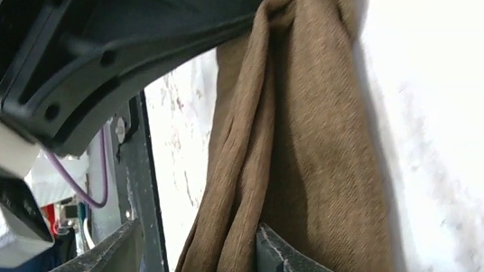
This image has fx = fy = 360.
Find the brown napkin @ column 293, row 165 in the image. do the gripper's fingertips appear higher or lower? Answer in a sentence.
The gripper's fingertips are lower in the image.
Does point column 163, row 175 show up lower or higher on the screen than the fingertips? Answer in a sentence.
In the shot, point column 163, row 175 appears higher than the fingertips.
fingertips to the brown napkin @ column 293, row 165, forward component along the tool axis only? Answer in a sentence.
Along the tool axis, the brown napkin @ column 293, row 165 sits beyond the tool tip by 2.4 centimeters.
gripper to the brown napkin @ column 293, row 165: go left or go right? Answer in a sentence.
In this image, the brown napkin @ column 293, row 165 sits on the gripper's right.
